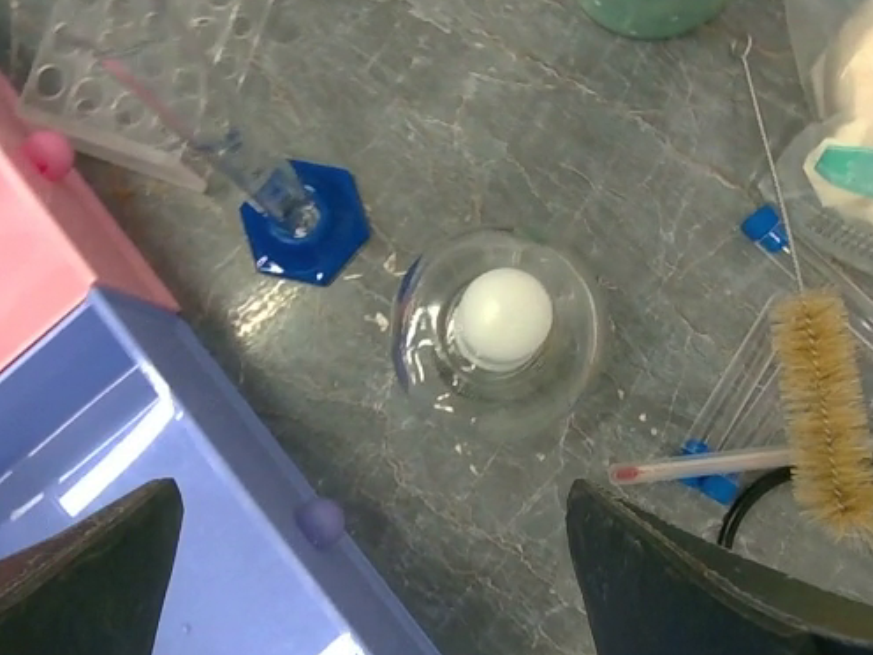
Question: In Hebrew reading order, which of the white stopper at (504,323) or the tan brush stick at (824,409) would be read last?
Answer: the white stopper

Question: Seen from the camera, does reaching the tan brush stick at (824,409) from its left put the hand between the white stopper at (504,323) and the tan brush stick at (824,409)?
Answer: yes

